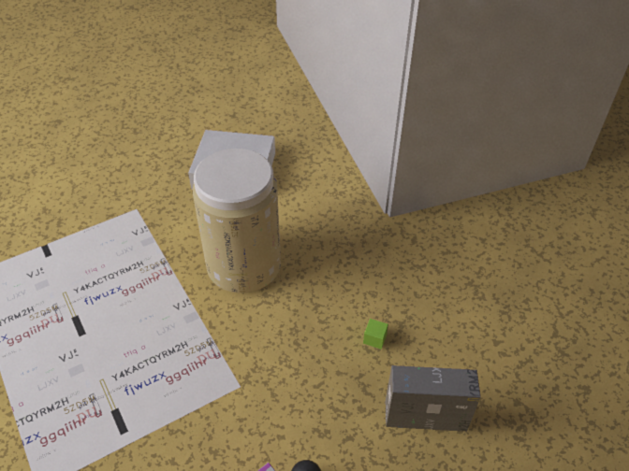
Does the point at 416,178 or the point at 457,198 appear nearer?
the point at 416,178

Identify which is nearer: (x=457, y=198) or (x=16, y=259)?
(x=16, y=259)

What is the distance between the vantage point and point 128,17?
115.8 centimetres

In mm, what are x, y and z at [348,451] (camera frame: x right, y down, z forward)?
(33, 207, 626)

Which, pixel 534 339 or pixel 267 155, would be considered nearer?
pixel 534 339

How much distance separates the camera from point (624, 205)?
850 mm

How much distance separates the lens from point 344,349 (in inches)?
27.65

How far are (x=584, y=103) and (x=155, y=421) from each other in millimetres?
611

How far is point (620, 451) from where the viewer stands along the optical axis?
0.63m

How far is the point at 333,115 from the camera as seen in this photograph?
946 millimetres

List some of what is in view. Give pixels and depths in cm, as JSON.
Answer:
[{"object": "jar", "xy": [238, 219], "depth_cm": 65.3}, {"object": "box", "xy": [431, 398], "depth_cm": 59.5}, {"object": "block", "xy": [375, 334], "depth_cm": 69.1}]

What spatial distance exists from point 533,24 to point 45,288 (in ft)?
2.00

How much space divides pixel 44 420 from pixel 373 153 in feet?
1.58

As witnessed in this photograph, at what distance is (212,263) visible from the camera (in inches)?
28.46

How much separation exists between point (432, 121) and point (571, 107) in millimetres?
188

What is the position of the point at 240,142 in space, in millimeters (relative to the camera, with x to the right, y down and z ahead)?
(-100, -126, 881)

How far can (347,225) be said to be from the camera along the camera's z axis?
0.82 metres

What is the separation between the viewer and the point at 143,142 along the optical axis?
0.93 metres
